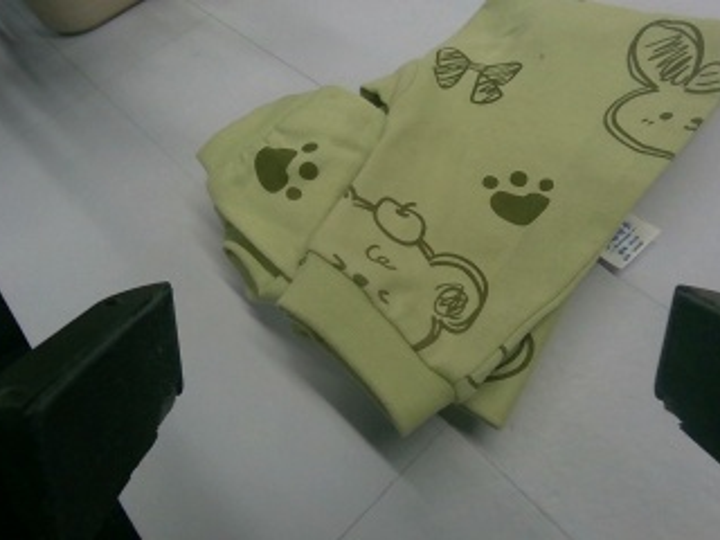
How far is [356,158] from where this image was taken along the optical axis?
0.204 metres

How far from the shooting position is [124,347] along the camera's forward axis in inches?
2.92

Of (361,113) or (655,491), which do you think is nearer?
(655,491)

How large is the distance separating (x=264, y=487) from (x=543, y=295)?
12.2 centimetres

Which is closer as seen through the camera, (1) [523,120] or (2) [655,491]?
(2) [655,491]

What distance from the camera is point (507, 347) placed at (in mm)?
161

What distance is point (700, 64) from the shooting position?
8.06 inches

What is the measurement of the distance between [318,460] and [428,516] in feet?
0.144

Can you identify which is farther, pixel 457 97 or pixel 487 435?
pixel 457 97

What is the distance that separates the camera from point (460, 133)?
21.9cm

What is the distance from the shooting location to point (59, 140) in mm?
297

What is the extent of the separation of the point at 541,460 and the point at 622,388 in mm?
41

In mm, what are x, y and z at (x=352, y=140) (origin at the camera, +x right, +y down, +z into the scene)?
(-3, -55, 208)

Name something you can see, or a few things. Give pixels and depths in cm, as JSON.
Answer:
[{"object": "garment", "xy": [457, 212], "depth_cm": 19.9}, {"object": "small white label", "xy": [631, 244], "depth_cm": 20.3}]

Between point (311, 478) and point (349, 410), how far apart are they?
28 millimetres

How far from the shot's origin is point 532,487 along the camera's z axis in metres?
0.166

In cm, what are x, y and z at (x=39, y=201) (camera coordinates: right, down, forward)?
(-17.7, -3.8, 27.3)

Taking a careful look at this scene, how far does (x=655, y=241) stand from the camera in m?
0.204
